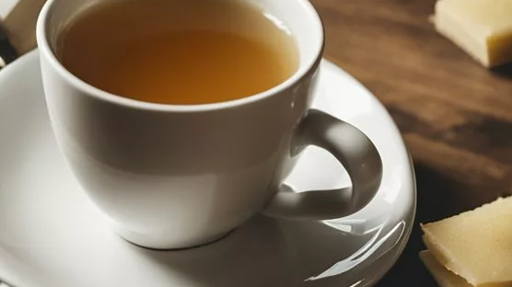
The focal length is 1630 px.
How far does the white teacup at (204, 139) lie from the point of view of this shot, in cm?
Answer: 46.3 cm
